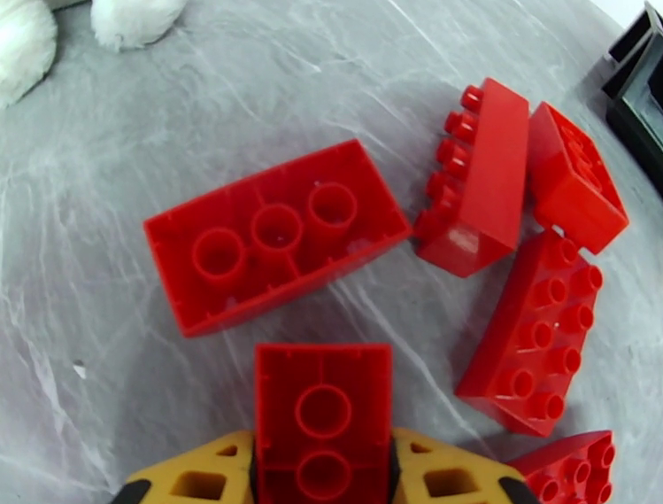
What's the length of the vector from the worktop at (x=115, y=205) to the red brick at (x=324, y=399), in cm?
9.2 centimetres
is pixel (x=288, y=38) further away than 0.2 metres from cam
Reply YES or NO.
NO
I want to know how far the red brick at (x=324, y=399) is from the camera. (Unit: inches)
2.9 inches
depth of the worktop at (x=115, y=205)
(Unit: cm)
10.9 centimetres
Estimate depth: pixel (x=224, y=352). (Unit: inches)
4.0 inches
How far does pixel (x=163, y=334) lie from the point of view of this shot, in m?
0.100 metres
